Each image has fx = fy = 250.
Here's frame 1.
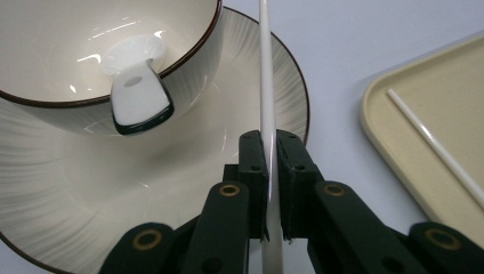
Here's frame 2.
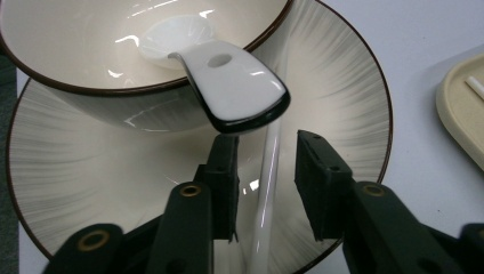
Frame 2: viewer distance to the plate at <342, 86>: 0.14 m
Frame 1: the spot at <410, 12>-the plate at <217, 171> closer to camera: The plate at <217, 171>
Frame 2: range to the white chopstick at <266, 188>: 0.12 m
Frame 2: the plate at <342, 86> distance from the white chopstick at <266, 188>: 0.07 m
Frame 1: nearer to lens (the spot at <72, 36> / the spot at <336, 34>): The spot at <72, 36>
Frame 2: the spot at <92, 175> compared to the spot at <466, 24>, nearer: The spot at <92, 175>
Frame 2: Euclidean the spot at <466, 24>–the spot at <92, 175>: 0.26 m
